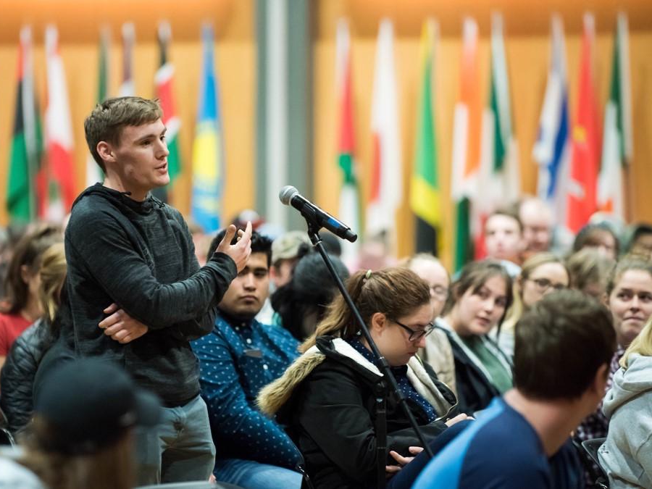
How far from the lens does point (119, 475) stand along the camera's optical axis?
3033 mm

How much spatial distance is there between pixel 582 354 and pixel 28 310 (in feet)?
14.6

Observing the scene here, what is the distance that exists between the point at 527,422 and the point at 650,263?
4.47m

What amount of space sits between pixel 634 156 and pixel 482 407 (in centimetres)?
835

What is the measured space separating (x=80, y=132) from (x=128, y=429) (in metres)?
13.7

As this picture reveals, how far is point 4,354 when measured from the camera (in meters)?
7.45

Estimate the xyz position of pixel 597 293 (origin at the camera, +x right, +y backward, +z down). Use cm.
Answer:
(126, -880, 23)

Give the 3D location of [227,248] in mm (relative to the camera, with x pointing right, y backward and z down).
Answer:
(-270, -5180, 10)

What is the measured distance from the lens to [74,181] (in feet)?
53.7

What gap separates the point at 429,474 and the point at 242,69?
12917mm

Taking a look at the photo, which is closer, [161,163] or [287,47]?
[161,163]

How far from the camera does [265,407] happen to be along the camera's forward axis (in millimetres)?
5436

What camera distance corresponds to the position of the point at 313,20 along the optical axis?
16303mm

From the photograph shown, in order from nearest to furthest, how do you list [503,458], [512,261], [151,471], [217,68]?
[503,458]
[151,471]
[512,261]
[217,68]

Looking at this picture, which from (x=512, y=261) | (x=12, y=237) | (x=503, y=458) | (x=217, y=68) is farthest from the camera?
(x=217, y=68)

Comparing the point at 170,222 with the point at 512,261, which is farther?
the point at 512,261

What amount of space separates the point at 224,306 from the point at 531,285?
2300mm

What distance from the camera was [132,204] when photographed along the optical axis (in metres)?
5.04

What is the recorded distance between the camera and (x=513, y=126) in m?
15.9

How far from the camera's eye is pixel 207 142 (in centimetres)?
1594

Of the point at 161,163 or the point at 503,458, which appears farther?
the point at 161,163

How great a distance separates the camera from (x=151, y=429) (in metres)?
4.88

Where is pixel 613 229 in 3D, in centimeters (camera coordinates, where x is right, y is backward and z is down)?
(178, -1167, -9)
